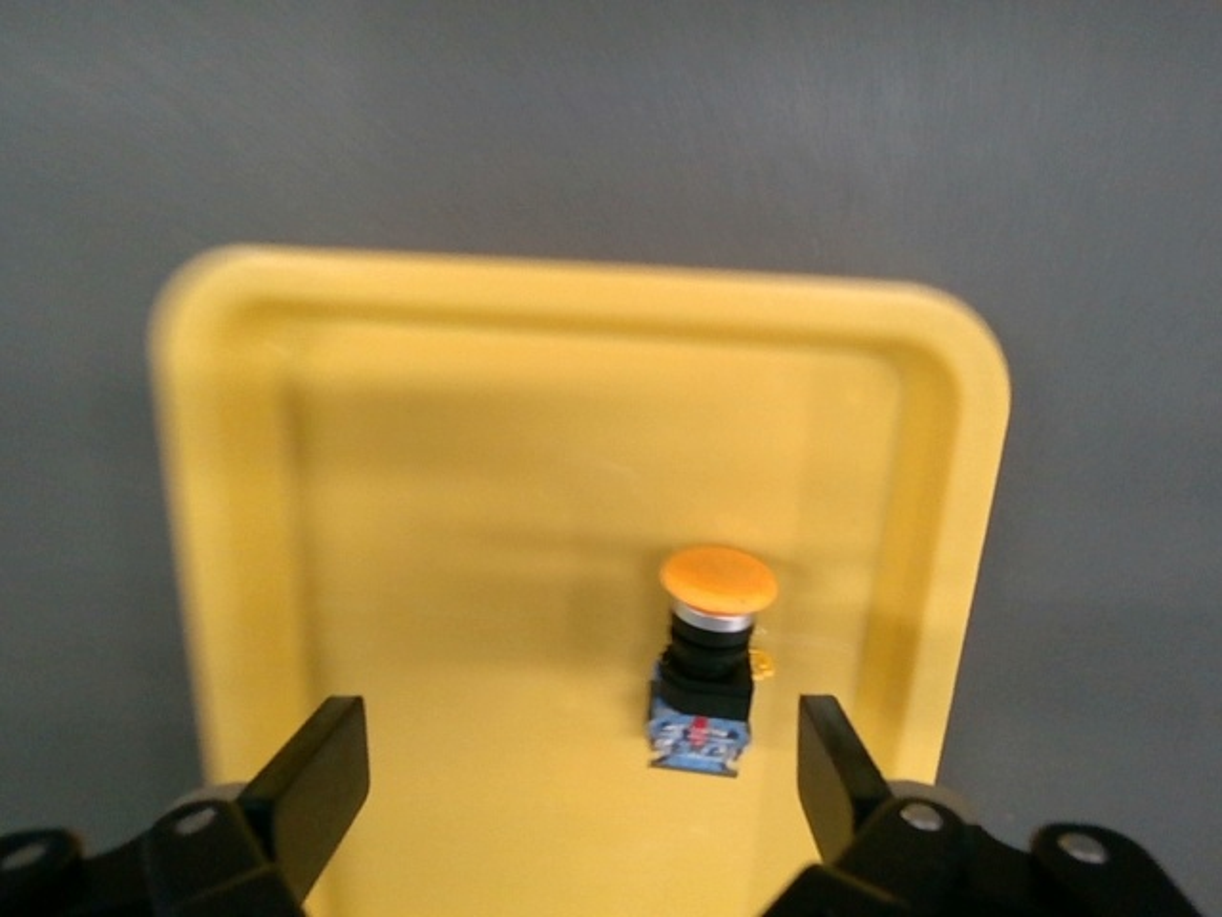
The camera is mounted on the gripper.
Which direction, right or left, gets the yellow tray near (440, 463) over to the yellow button near (711, 577)?
Answer:
Right
Is the yellow button near (711, 577) too wide to fit between the fingers when they open to 8.5 centimetres? Write 1 for yes and 0 for no.
Answer:
0
